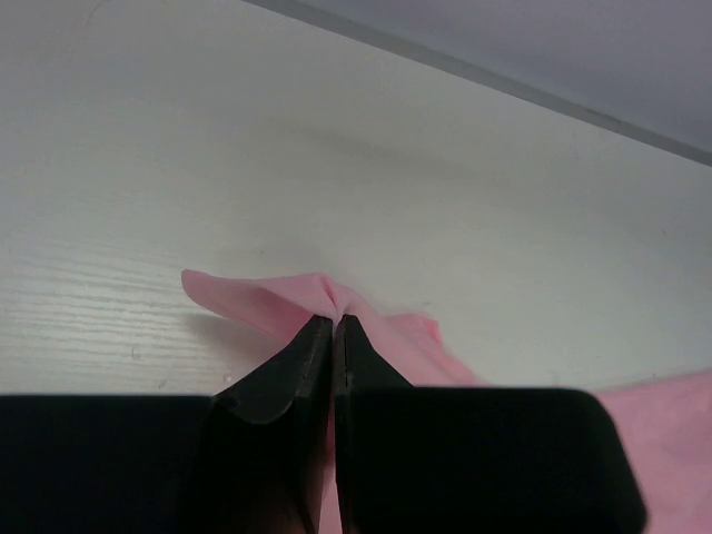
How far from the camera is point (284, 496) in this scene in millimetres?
61

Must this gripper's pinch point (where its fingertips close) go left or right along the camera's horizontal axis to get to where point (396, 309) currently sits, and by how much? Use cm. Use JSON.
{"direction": "right", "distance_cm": 3.2}

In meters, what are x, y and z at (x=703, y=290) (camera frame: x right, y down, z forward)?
(0.298, 0.014, 0.364)

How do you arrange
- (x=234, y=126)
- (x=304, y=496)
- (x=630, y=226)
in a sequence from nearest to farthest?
1. (x=304, y=496)
2. (x=234, y=126)
3. (x=630, y=226)

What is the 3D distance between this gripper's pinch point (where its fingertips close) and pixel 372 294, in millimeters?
107

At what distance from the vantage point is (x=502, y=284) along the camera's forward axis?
29.0 centimetres

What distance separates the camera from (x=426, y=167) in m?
0.297

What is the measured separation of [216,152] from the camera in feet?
0.808

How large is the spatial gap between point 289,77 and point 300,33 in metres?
0.039

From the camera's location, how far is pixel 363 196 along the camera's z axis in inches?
10.71

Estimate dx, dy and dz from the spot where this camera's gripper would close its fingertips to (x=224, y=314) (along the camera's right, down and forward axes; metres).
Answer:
(-0.058, 0.003, 0.068)

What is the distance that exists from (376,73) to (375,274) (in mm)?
150

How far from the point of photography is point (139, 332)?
0.675 feet

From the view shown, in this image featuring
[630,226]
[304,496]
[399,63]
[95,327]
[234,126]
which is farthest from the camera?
[630,226]

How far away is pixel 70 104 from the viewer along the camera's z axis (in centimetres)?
22.6

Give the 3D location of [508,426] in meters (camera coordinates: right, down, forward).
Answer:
(0.012, 0.012, 0.033)

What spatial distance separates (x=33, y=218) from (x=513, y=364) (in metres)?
0.276

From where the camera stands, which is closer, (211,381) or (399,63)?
(211,381)

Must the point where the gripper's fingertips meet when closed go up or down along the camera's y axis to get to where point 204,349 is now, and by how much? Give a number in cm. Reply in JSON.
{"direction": "down", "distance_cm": 2.0}

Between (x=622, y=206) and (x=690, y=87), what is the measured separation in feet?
0.434

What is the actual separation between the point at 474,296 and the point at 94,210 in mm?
222

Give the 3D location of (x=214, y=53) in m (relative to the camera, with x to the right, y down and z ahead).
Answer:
(-0.084, -0.135, 0.265)

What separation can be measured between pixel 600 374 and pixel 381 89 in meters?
0.249

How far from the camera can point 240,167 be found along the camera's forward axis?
249mm

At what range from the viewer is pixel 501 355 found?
10.77 inches

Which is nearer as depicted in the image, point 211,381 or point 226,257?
point 211,381

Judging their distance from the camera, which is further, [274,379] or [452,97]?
[452,97]
